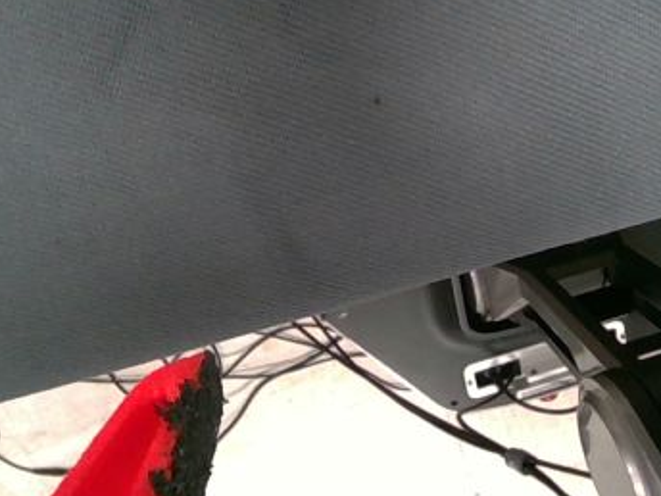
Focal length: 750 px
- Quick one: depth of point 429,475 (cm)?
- 144.2 centimeters
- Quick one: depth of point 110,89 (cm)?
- 12.3 centimeters
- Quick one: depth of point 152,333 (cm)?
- 14.8 centimeters
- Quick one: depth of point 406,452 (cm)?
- 140.0 centimeters
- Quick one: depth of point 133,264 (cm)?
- 14.0 centimeters
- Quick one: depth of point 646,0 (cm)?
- 12.7 centimeters
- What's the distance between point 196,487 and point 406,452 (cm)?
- 136.8 centimeters
